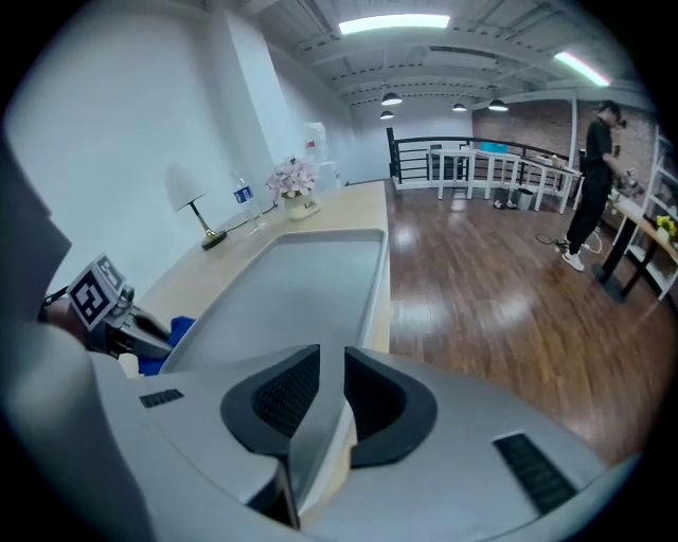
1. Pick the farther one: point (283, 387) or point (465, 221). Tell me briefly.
Depth comparison of point (283, 387) and point (465, 221): the farther is point (465, 221).
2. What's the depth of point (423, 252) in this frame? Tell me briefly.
In camera coordinates, point (423, 252) has a depth of 1.38 m.
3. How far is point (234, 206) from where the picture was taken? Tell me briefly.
Point (234, 206) lies at roughly 1.03 m from the camera.
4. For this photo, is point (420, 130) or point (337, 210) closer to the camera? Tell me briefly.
Of point (420, 130) and point (337, 210), nearest the camera position is point (337, 210).
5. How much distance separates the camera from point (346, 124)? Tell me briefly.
The distance between the lens and point (346, 124) is 3.60 m.
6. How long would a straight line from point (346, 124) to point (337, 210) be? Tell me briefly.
A string stretched from point (346, 124) to point (337, 210) would measure 4.97 m.
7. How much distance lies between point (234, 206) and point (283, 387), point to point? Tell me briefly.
Measured point to point, point (234, 206) and point (283, 387) are 1.31 m apart.
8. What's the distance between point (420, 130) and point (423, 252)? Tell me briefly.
Taking depth into account, point (420, 130) and point (423, 252) are 4.57 m apart.
